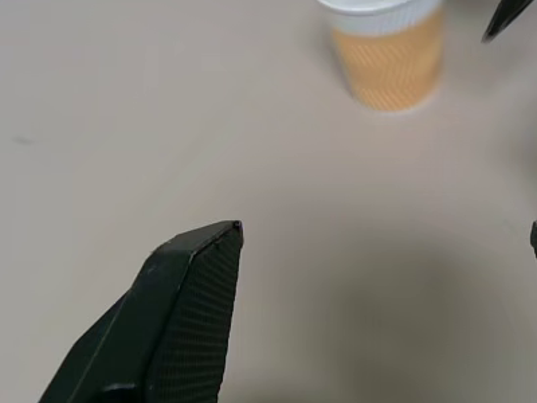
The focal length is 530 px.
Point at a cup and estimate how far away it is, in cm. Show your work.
Location: (385, 20)
Edges: (329, 24), (442, 24)
Span in pixels = 442 - 329 = 113 px
Actual span ≈ 6.1 cm
Depth = focal length × actual span / span in pixels = 530 × 6.1 / 113 = 28.6 cm
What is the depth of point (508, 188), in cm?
27.5
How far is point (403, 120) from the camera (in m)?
0.320
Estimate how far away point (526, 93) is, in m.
0.305
